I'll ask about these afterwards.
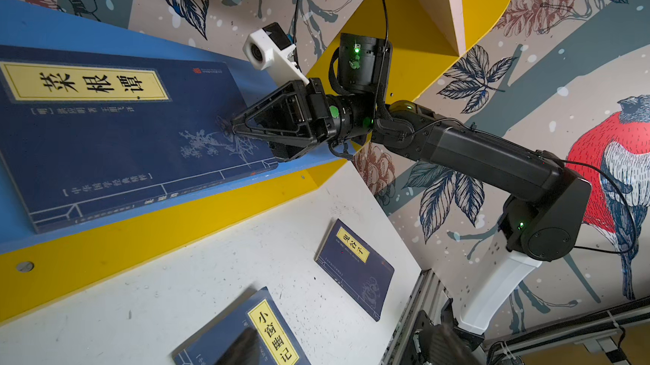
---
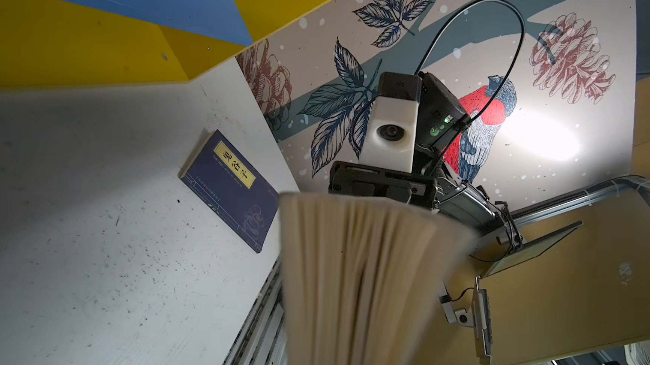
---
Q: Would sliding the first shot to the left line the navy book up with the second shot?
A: yes
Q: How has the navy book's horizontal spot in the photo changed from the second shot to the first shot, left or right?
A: right
